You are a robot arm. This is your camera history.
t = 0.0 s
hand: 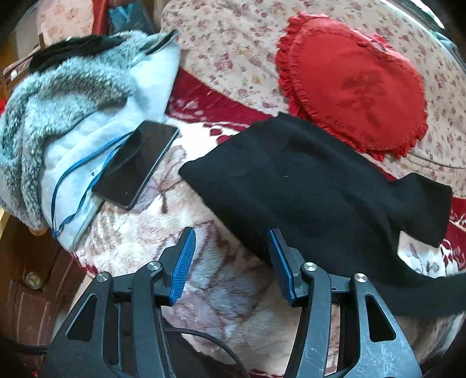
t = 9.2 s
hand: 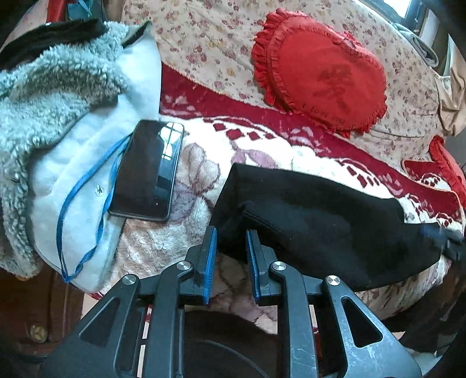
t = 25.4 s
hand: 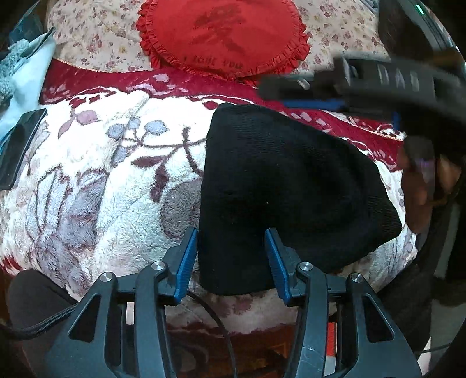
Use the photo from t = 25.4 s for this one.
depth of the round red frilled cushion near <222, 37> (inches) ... 11.2
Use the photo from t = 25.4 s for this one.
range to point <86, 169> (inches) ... 5.4
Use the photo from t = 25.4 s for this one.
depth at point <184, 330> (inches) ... 6.1
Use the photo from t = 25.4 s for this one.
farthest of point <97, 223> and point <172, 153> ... point <172, 153>
